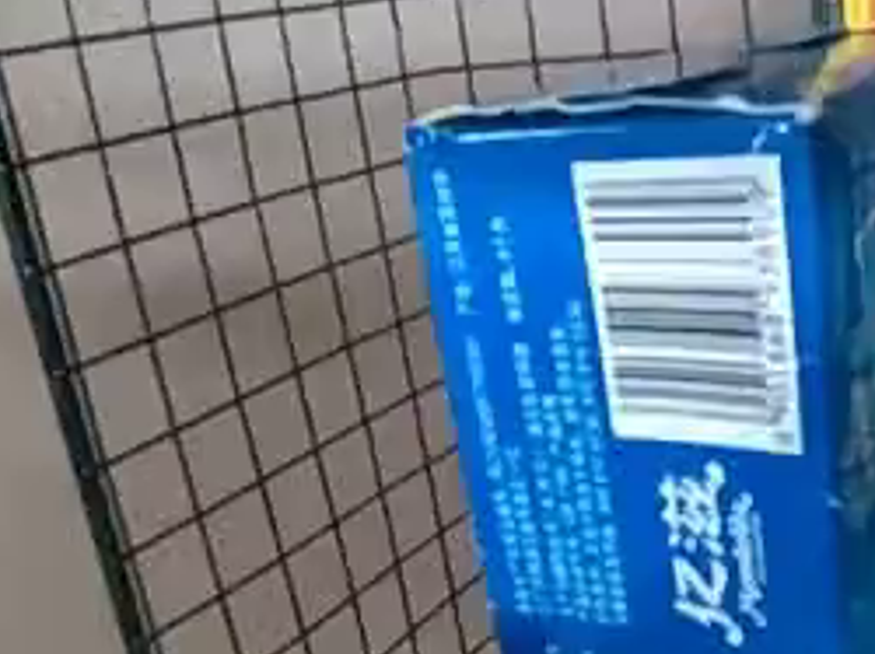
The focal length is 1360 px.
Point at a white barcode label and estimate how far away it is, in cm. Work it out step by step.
Pixel: (684, 236)
Edges: (676, 158), (699, 440)
Apparent size = √((699 − 676)² + (440 − 158)²) = 283 px
True size ≈ 3.0 cm
Depth = focal length × true size / apparent size = 1360 × 3.0 / 283 = 14.4 cm
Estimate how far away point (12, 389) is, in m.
0.863
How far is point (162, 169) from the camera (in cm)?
73.8
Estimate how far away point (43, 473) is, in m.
0.880
